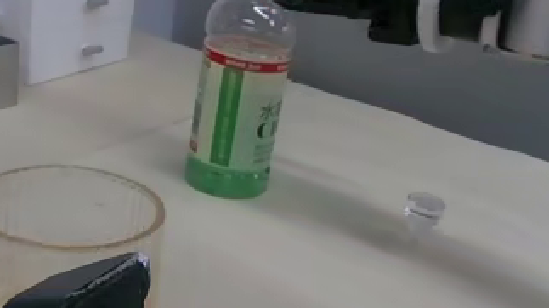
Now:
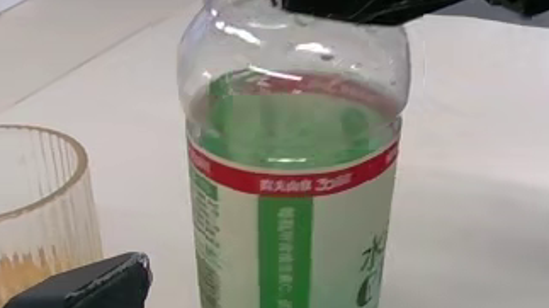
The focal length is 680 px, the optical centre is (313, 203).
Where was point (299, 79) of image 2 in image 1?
moved
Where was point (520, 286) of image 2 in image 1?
out of view
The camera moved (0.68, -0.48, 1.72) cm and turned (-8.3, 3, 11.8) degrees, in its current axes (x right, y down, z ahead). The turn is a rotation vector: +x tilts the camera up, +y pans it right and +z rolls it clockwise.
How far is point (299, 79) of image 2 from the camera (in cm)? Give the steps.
Same point in image 1: it moved, so can't triangulate
Depth ≈ 16.6 cm
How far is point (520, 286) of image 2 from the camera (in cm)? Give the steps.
Same point in image 1: out of view, so can't triangulate
Depth ≈ 32.5 cm
